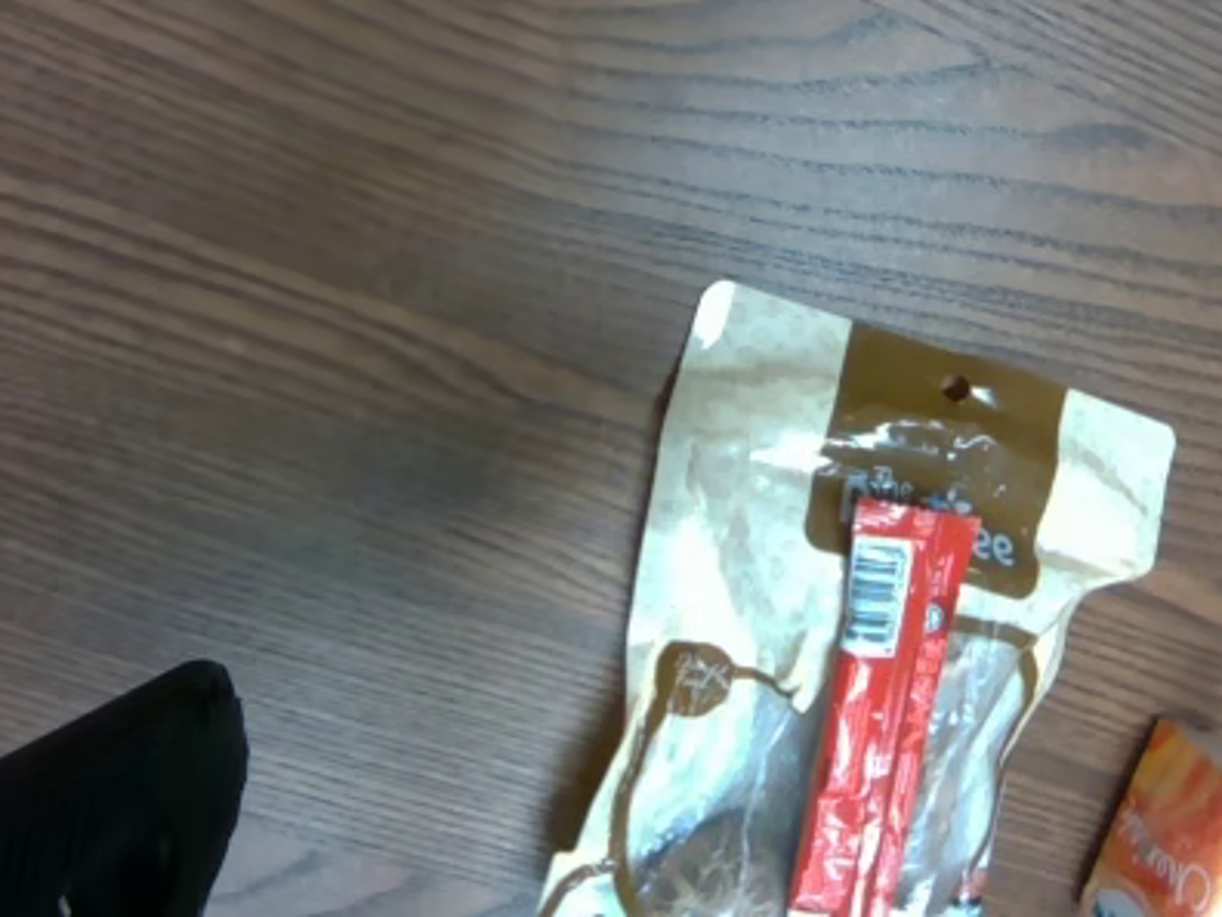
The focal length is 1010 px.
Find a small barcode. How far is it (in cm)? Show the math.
Pixel: (877, 582)
Edge pixels: (870, 657), (883, 537)
Size in pixels = sqrt((883 - 870)^2 + (657 - 537)^2) = 121 px
Real size: about 3.3 cm
Distance = focal length * real size / size in pixels = 1010 * 3.3 / 121 = 27.5 cm
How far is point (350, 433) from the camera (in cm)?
27.2
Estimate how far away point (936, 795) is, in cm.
29.1
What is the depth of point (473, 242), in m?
0.268
